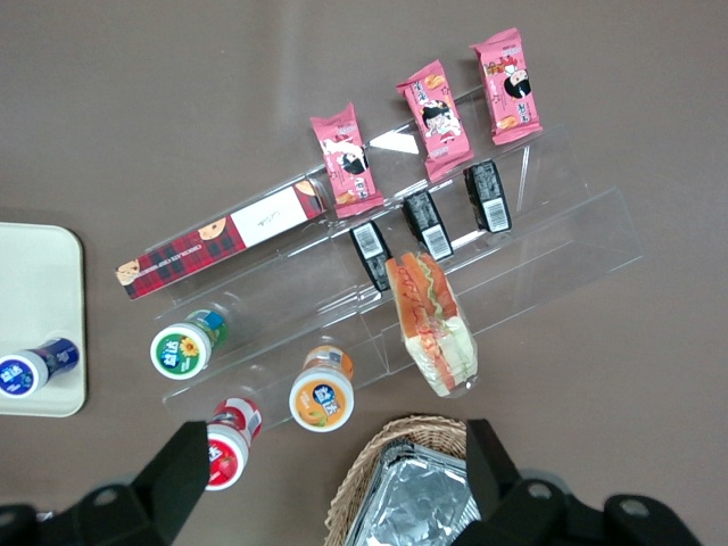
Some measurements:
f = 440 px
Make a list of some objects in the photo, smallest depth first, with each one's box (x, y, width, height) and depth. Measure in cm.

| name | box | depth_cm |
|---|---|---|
| packaged sandwich | [387, 253, 91, 144] | 34.4 |
| white bottle orange label | [296, 380, 54, 49] | 37.3 |
| white bottle orange label | [304, 345, 50, 35] | 42.5 |
| white bottle green label | [156, 333, 44, 42] | 42.9 |
| small black box | [464, 160, 48, 73] | 43.8 |
| red plaid cookie box | [116, 180, 209, 119] | 47.0 |
| white bottle green label | [185, 309, 43, 38] | 48.0 |
| pink snack packet | [397, 60, 76, 121] | 49.7 |
| pink snack packet | [471, 28, 72, 116] | 50.3 |
| pink snack packet | [311, 104, 72, 114] | 51.4 |
| white bottle blue label | [0, 359, 35, 37] | 51.8 |
| white bottle blue label | [30, 338, 50, 41] | 56.9 |
| wicker basket | [324, 415, 141, 131] | 58.3 |
| silver foil package | [345, 440, 135, 106] | 58.4 |
| white tray | [0, 222, 86, 195] | 58.7 |
| clear acrylic display stand | [157, 90, 485, 339] | 59.1 |

